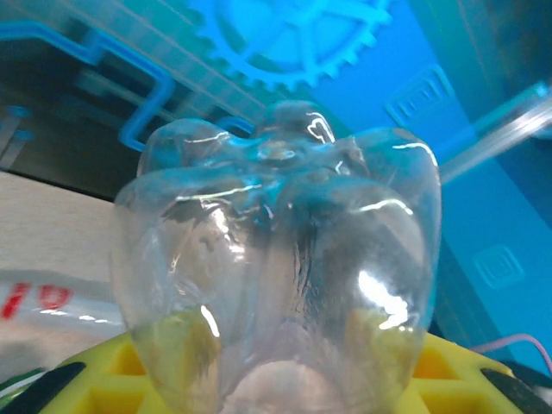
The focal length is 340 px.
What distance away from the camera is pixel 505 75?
65.1 cm

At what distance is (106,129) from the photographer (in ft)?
1.698

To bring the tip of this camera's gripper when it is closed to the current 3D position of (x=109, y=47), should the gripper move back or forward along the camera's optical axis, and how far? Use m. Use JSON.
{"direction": "forward", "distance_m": 0.328}

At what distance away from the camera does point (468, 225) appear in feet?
2.606

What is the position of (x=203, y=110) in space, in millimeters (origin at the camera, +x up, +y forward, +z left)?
(154, 539, 116)

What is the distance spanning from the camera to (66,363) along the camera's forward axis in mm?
64

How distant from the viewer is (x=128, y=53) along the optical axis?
43.2 cm

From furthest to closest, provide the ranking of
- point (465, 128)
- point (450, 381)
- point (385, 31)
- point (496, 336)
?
point (465, 128)
point (496, 336)
point (385, 31)
point (450, 381)

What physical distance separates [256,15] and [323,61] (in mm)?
133

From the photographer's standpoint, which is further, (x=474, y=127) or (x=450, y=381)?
(x=474, y=127)

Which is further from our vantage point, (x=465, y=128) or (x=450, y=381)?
(x=465, y=128)

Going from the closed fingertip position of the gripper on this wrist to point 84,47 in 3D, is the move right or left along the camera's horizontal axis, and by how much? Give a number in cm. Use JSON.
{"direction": "left", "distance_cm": 23.9}

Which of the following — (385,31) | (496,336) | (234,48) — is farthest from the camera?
(496,336)

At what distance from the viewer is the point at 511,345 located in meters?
0.666

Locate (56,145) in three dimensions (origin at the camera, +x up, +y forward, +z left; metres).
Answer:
(0.095, 0.514, 0.339)

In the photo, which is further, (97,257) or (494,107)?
(494,107)

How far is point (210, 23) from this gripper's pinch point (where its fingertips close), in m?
0.441

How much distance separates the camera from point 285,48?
0.488 meters

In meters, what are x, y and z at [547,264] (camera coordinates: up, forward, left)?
(-0.118, 0.680, -0.555)

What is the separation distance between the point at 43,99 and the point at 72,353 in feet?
1.150

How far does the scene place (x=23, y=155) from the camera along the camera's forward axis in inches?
20.16

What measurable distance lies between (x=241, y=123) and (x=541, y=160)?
66.7 centimetres

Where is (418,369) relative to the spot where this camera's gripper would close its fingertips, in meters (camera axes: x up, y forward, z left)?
(-0.001, -0.022, -0.029)

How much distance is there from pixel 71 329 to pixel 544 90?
0.994 meters

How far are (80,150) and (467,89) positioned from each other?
71.7 centimetres

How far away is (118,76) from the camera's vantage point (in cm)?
45.5

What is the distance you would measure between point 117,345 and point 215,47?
0.462 metres
